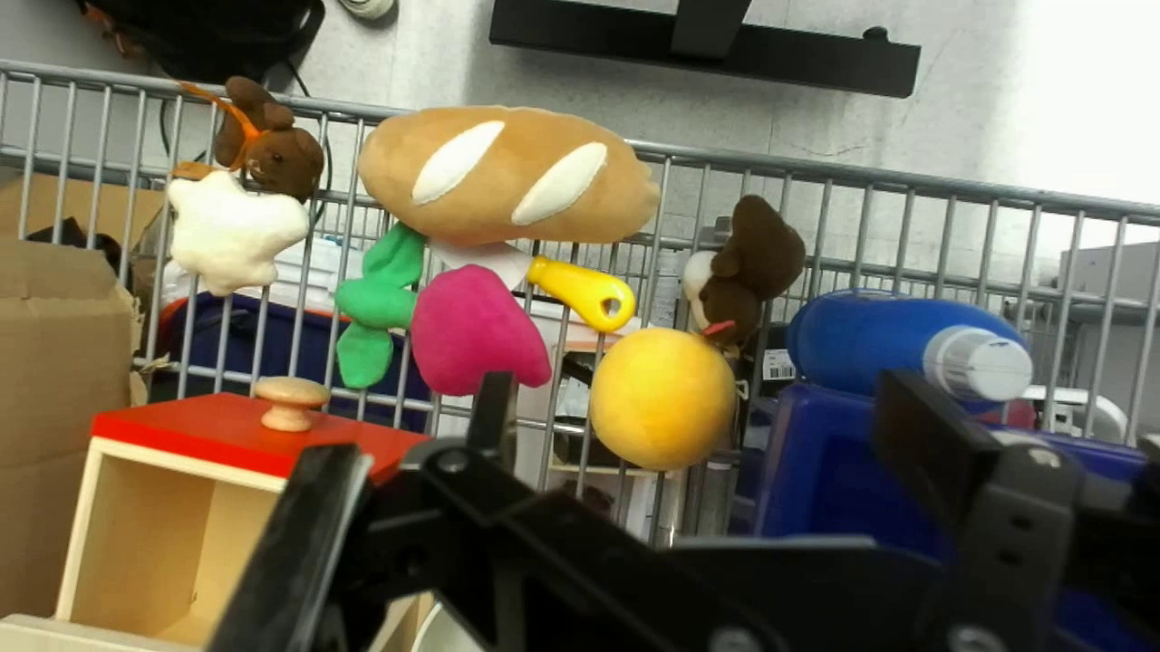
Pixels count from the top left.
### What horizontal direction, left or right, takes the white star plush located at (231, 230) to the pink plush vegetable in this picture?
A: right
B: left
A: right

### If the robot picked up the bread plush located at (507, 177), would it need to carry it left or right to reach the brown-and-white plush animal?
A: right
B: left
A: right

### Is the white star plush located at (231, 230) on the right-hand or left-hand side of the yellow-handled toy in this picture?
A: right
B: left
B: left

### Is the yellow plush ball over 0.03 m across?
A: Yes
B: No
A: Yes

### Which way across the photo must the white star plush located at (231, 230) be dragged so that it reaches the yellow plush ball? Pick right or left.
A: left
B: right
B: right

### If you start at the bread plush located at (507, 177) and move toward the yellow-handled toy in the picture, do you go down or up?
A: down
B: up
A: down

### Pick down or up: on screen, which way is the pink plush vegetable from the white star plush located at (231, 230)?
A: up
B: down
B: down

